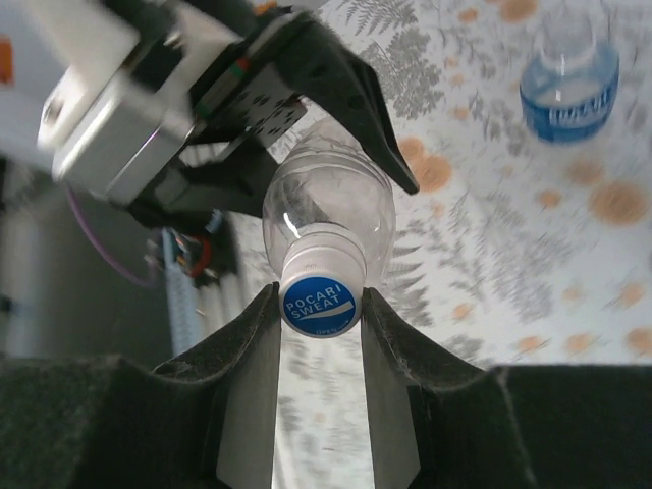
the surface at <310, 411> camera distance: 6.8 cm
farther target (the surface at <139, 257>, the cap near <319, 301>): the surface at <139, 257>
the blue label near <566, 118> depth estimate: 28.2 cm
